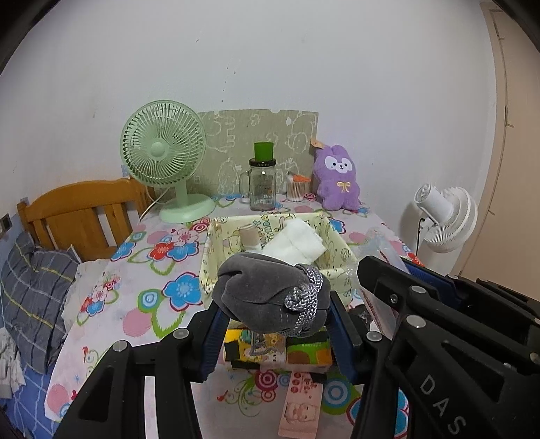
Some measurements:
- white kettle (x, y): Not in the image.
- point (156, 226) depth beyond the pink packet near (302, 409): 37.1 centimetres.
- the yellow fabric basket near (207, 273) camera range: 24.1 centimetres.
- green lid pixel: (264, 151)
